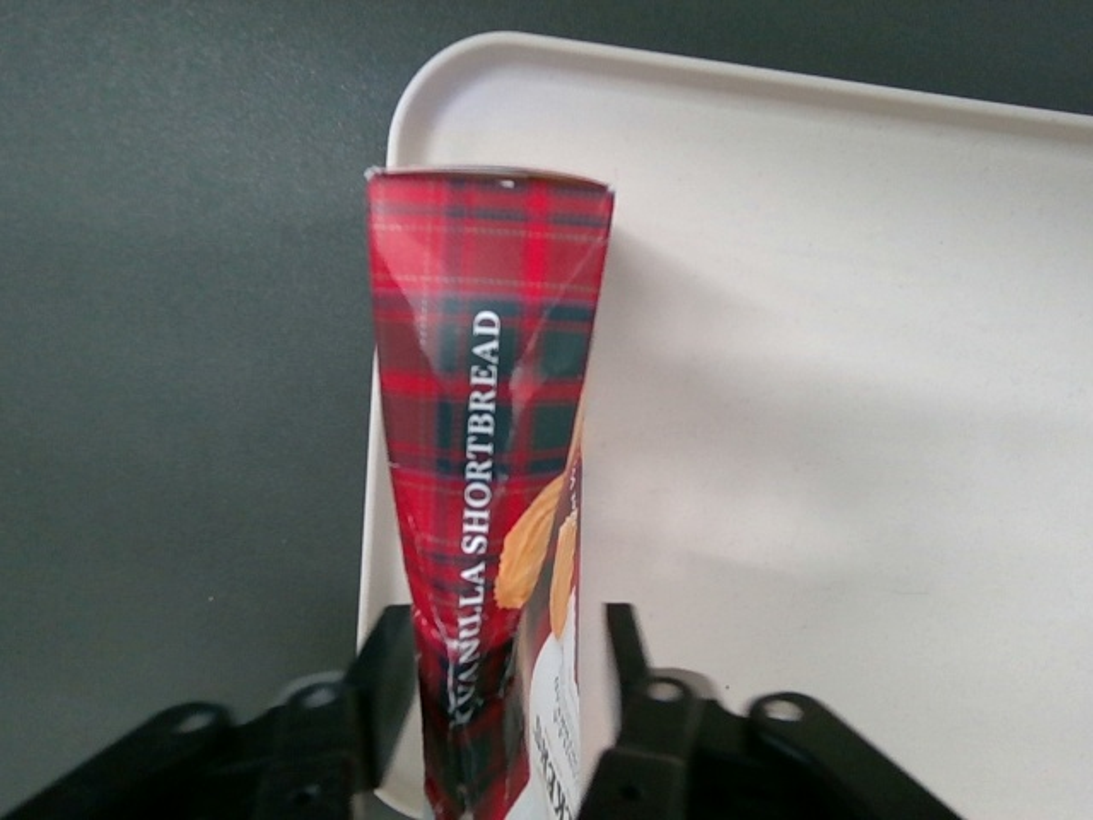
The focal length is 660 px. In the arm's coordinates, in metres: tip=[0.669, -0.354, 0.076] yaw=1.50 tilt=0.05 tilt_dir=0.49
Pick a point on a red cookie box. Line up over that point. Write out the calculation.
Red cookie box: at (485, 395)
Where the gripper would land: (502, 631)
Gap right in the picture ≈ 0.000 m
Gap up in the picture ≈ 0.066 m
Picture right, in the arm's axes = (cos(yaw), sin(yaw)) = (cos(1.50), sin(1.50)) = (0.071, 0.997)
Picture up, in the arm's axes = (-sin(yaw), cos(yaw)) = (-0.997, 0.071)
Move = gap right × picture right + gap up × picture up = 0.000 × (0.071, 0.997) + 0.066 × (-0.997, 0.071) = (-0.066, 0.005) m
Goal = tip + move = (0.669, -0.354) + (-0.066, 0.005) = (0.603, -0.349) m
Distance to move = √((-0.066)² + 0.005²) = 0.066 m
Lined up to begin with (within 0.02 m)? 0.066 ≥ 0.02, so no
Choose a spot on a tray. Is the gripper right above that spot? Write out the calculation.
Tray: at (820, 342)
Where the gripper would land: (502, 631)
Gap right in the picture ≈ 0.105 m
Gap up in the picture ≈ 0.064 m
Picture right, in the arm's axes = (cos(yaw), sin(yaw)) = (cos(1.50), sin(1.50)) = (0.071, 0.997)
Picture up, in the arm's axes = (-sin(yaw), cos(yaw)) = (-0.997, 0.071)
Move = gap right × picture right + gap up × picture up = 0.105 × (0.071, 0.997) + 0.064 × (-0.997, 0.071) = (-0.056, 0.109) m
Goal = tip + move = (0.669, -0.354) + (-0.056, 0.109) = (0.613, -0.245) m
Distance to move = √((-0.056)² + 0.109²) = 0.123 m
Lined up (within 0.02 m)? 0.123 ≥ 0.02, so no
